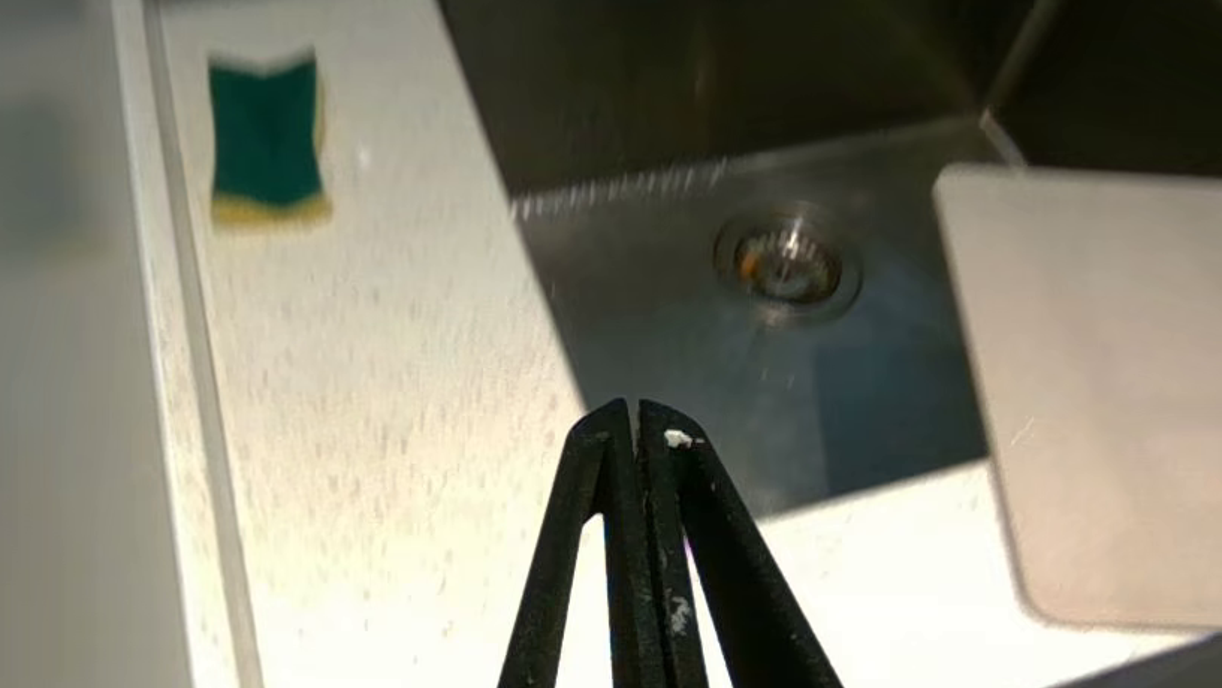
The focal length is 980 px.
Would you be wrong to say the sponge is in neither the centre nor the right of the picture? no
To put the sponge at the image centre by sliding the object itself, should it move right or left? right
